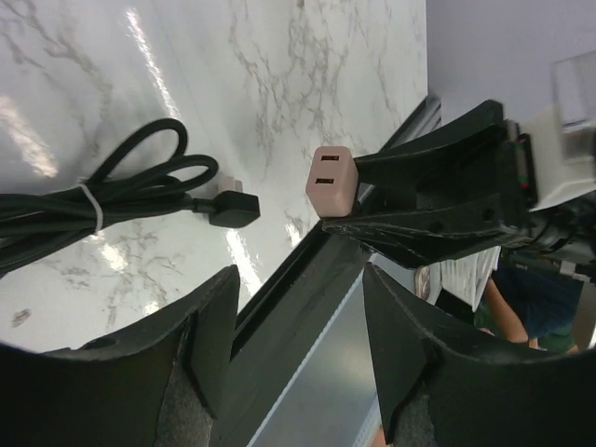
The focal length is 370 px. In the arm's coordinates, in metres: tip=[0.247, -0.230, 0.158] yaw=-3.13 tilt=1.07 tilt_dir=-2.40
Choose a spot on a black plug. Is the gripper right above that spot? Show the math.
Black plug: pixel (237, 207)
Spot straight below the gripper: (114, 219)
Gap right in the picture ≈ 0.079 m
Gap up in the picture ≈ -0.001 m
Picture right, in the arm's axes = (cos(yaw), sin(yaw)) = (cos(-3.13), sin(-3.13)) = (-1.000, -0.012)
Picture up, in the arm's axes = (-sin(yaw), cos(yaw)) = (0.012, -1.000)
Move = gap right * picture right + gap up * picture up = 0.079 * (-1.000, -0.012) + (-0.001) * (0.012, -1.000) = (-0.079, 0.000) m
Target = tip + move = (0.247, -0.230) + (-0.079, 0.000) = (0.168, -0.230) m
Length of the move = sqrt((-0.079)^2 + 0.000^2) = 0.079 m
Lined up (within 0.02 m)? 0.079 >= 0.02, so no
